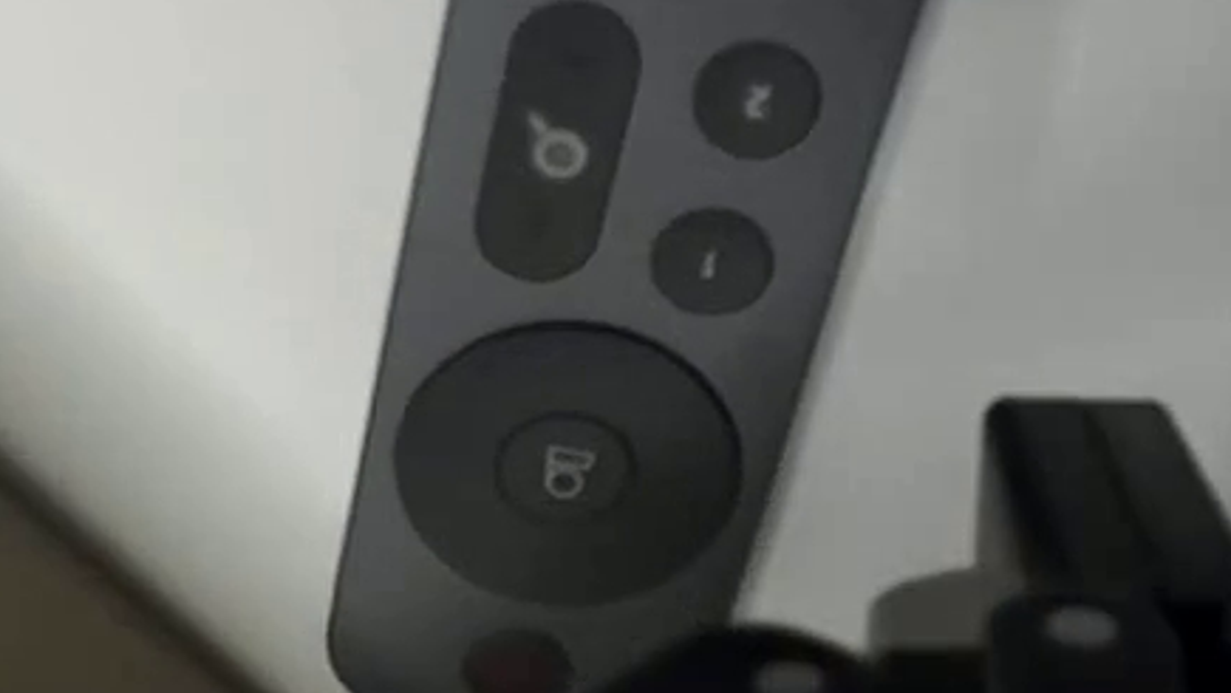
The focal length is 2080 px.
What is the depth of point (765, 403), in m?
0.238
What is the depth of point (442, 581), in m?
0.249
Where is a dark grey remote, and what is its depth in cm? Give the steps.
Pixel: (677, 131)
Edge pixels: (427, 112), (865, 201)
Size in pixels = √((865 − 427)² + (201 − 112)²) = 447 px
Physical size ≈ 4.8 cm
Depth = focal length × physical size / size in pixels = 2080 × 4.8 / 447 = 22.3 cm
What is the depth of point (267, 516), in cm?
24.8
